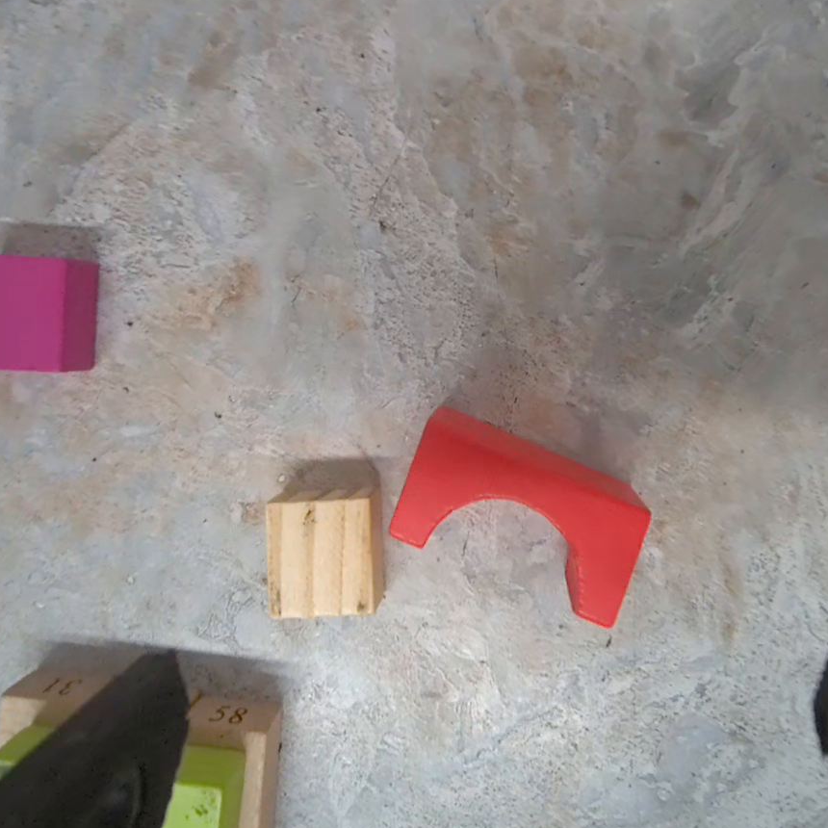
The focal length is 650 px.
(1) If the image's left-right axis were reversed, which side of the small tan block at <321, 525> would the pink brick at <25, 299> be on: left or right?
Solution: right
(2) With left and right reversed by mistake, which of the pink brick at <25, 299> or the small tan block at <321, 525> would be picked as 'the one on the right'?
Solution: the pink brick
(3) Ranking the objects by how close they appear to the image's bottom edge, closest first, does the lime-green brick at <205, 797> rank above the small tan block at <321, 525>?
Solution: yes
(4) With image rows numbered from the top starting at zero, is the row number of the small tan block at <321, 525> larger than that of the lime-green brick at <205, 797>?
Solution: no
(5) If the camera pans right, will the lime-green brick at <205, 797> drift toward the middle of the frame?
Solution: no
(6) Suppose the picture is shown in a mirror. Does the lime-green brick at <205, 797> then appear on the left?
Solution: no
